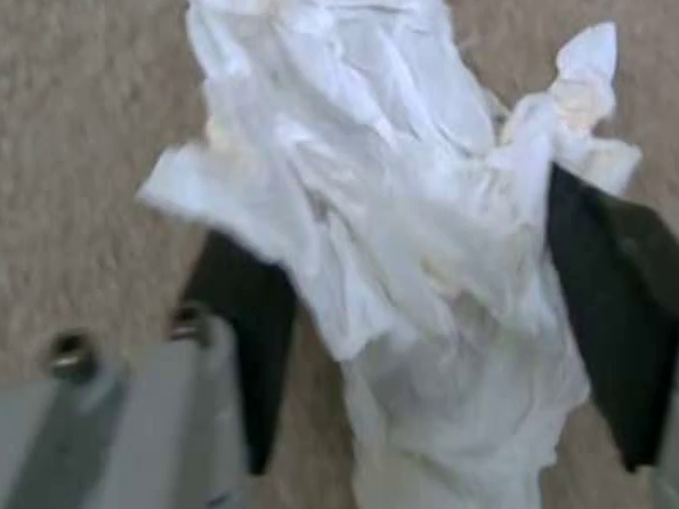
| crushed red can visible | No |
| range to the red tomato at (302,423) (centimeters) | Not in frame |
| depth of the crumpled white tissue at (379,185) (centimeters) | 11.2 |
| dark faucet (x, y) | Not in the image |
